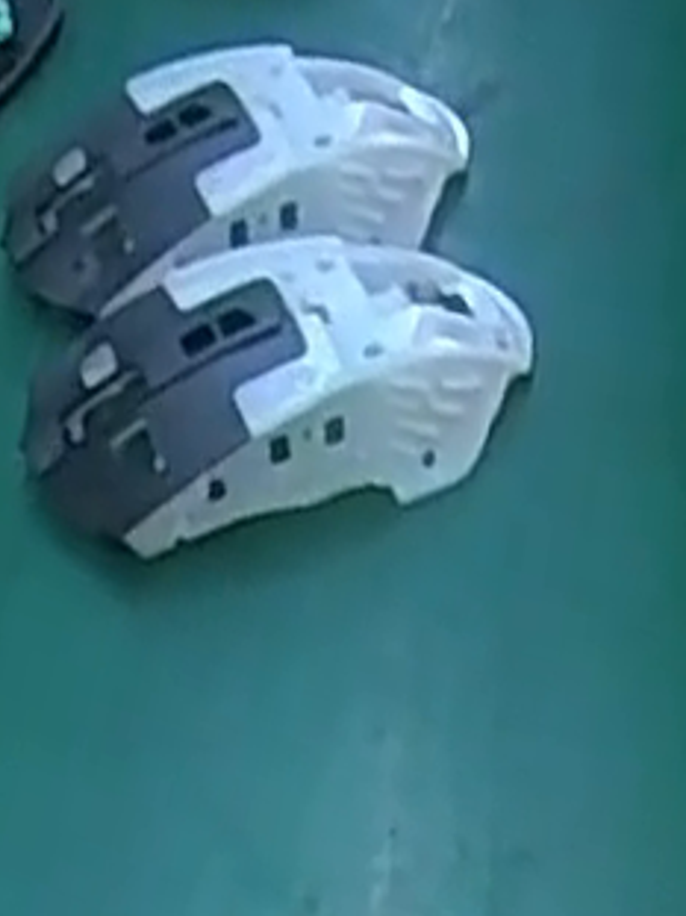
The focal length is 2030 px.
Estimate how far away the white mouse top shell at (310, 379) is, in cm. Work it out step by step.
Edges: (24, 440), (532, 331)
True size: about 12.0 cm
Size in the image = sqrt((532 - 24)^2 + (440 - 331)^2) = 520 px
Depth = focal length * true size / size in the image = 2030 * 12.0 / 520 = 46.8 cm
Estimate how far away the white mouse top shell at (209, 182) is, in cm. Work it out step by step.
Edges: (4, 229), (466, 127)
True size: about 11.8 cm
Size in the image = sqrt((466 - 4)^2 + (229 - 127)^2) = 473 px
Depth = focal length * true size / size in the image = 2030 * 11.8 / 473 = 50.6 cm
